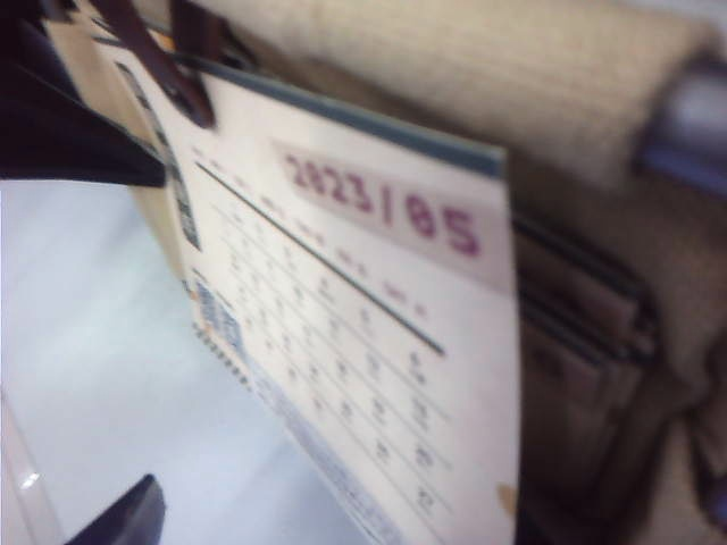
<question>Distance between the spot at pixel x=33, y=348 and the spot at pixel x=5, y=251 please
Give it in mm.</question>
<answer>88 mm</answer>
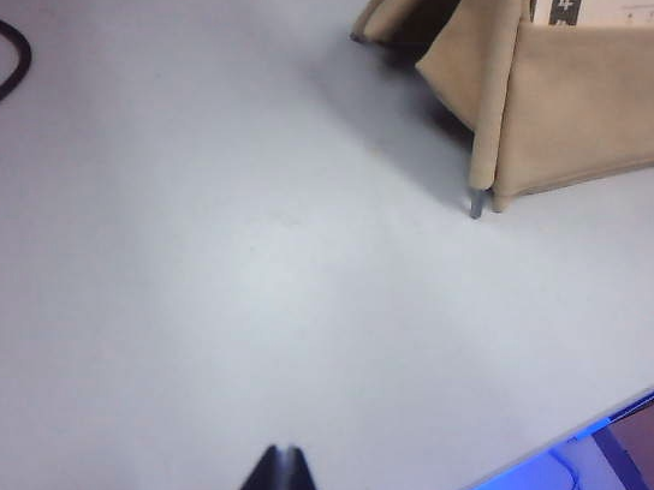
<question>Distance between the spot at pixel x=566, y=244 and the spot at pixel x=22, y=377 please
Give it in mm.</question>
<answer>225 mm</answer>
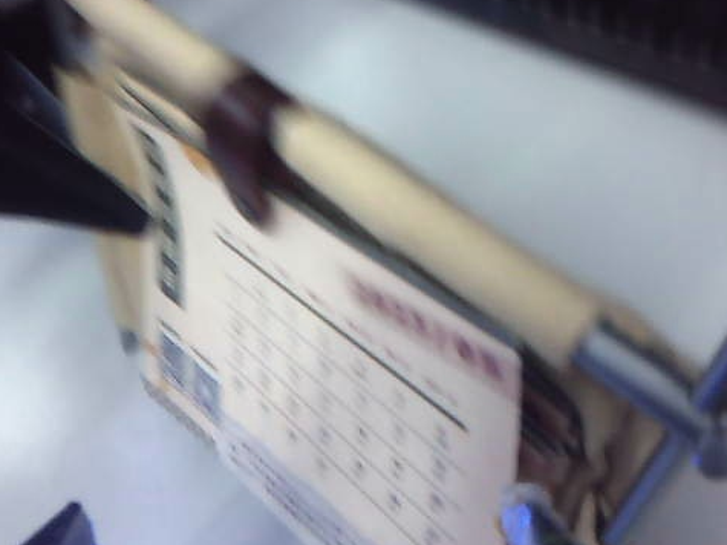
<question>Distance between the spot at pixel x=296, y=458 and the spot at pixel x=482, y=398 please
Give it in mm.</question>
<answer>85 mm</answer>
